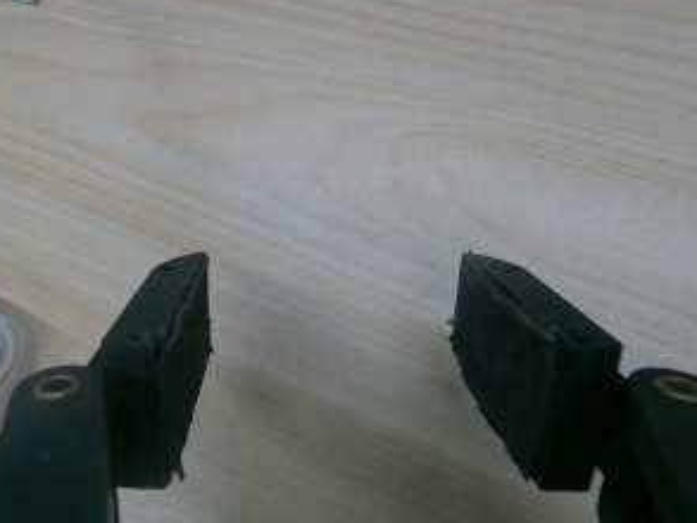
Question: Find the distance between the spot at pixel <63, 329> and the camera. [cm] Digits only.
Answer: 12.1

Question: Find the depth of the spot at pixel <438, 367>. [cm] Digits only.
Answer: 11.6

Question: Which of the spot at pixel <32, 288> and the spot at pixel <15, 124> is at the front, depth-wise?
Answer: spot at pixel <32, 288>

Question: The spot at pixel <141, 174> and the spot at pixel <486, 322>: which one is nearer to the camera?
Answer: spot at pixel <486, 322>

Question: Give me the depth of the spot at pixel <441, 374>. [cm] Digits only.
Answer: 11.6

